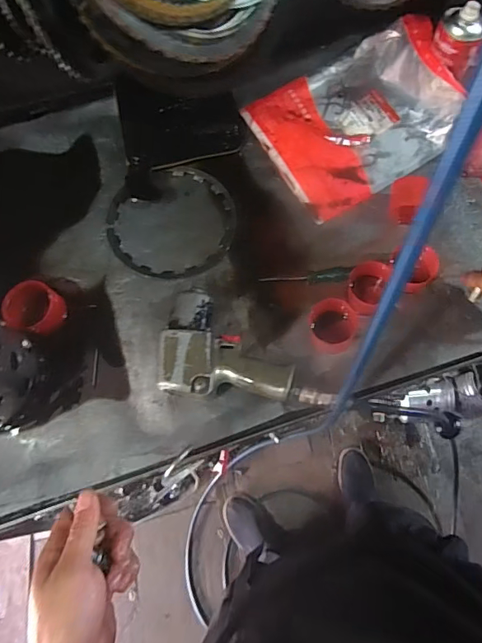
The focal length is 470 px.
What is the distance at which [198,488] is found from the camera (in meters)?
1.37

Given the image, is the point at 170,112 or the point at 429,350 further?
the point at 170,112

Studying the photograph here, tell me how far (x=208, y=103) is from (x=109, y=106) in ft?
0.58

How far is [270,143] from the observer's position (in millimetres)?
740

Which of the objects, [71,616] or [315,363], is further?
[315,363]

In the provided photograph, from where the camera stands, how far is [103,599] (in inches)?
16.43

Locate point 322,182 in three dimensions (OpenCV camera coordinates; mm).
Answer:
(131, -223, 719)

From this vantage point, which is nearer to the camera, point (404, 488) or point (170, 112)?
point (170, 112)

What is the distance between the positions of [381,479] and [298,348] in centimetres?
86.3

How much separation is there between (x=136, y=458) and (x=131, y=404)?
70 millimetres

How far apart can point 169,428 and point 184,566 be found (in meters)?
0.89

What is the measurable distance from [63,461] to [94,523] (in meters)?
0.24

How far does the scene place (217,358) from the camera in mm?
614

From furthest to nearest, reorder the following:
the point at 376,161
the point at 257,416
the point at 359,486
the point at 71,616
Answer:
1. the point at 359,486
2. the point at 376,161
3. the point at 257,416
4. the point at 71,616

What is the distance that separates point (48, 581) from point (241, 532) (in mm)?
1009

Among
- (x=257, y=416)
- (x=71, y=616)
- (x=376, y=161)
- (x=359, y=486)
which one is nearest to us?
(x=71, y=616)

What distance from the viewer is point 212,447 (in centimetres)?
64.7

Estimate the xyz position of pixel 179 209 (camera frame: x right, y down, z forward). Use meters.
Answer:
(-0.095, -0.177, 0.735)

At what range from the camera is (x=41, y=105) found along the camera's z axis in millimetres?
791

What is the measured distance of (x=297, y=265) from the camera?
693 millimetres

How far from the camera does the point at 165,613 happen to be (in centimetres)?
136.5

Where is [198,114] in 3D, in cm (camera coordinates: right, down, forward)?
(-6.9, -34.1, 74.4)

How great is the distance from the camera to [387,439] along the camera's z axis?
1.36 m
